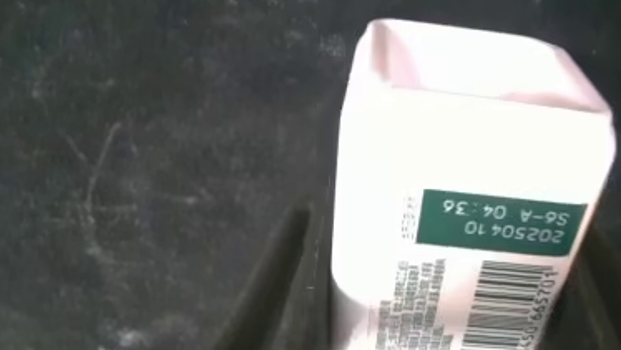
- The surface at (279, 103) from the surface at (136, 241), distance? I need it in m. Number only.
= 0.059
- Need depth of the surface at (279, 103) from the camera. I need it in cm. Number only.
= 11.8
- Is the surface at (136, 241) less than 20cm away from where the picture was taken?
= Yep.
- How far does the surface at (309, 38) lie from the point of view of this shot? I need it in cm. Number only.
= 10.9
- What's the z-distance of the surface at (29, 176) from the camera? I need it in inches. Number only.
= 5.6
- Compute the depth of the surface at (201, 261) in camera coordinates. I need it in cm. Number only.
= 14.8
